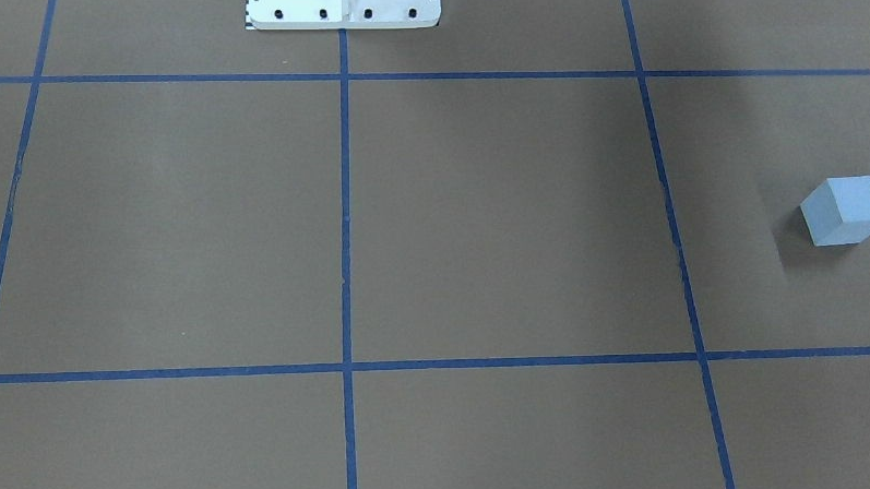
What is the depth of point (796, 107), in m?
1.016
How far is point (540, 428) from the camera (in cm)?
81.2
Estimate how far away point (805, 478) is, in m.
0.809
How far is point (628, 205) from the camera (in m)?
0.934
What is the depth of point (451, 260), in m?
0.890
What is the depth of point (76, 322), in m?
0.841
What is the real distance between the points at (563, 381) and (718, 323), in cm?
20.3
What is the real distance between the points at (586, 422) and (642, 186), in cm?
32.2
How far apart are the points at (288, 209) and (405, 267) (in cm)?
16.0
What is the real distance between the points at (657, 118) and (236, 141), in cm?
55.1
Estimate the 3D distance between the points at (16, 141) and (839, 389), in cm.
101.3
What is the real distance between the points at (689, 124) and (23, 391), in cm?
86.9
